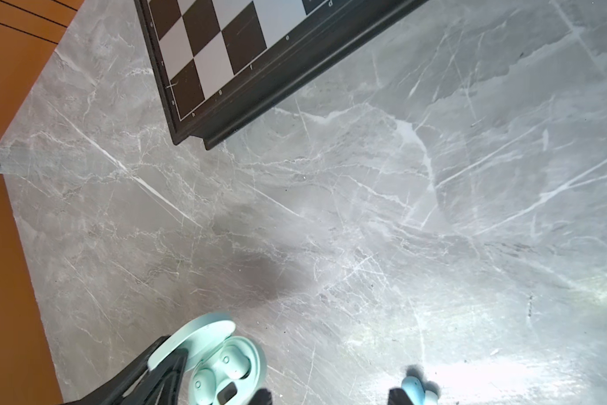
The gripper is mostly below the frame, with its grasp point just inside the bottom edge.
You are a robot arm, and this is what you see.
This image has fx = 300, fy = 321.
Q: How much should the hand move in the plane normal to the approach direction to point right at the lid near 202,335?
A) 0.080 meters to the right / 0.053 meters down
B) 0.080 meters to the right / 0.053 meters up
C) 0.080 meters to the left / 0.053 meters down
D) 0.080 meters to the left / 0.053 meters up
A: C)
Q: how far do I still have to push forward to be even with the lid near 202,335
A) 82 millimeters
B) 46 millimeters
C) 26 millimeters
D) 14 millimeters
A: A)
